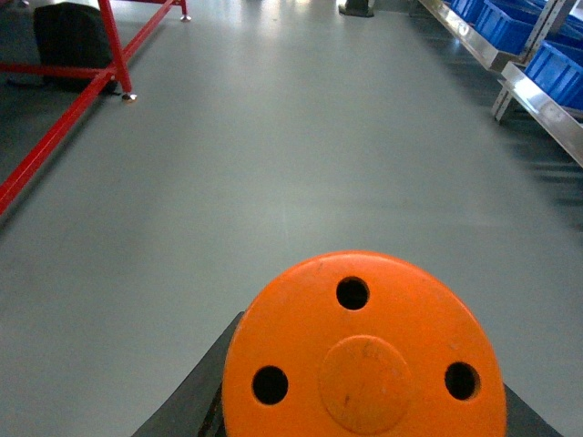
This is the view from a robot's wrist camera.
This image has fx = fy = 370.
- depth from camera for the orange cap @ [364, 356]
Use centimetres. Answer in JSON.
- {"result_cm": 6.7}
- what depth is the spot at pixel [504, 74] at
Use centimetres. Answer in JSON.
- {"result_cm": 192.7}
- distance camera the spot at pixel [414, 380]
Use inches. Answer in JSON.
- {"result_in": 2.6}
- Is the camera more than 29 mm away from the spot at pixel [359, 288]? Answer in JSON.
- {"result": true}
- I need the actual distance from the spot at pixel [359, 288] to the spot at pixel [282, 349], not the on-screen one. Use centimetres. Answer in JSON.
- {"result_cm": 1.8}
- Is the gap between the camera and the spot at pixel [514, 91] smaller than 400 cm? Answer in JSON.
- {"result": true}
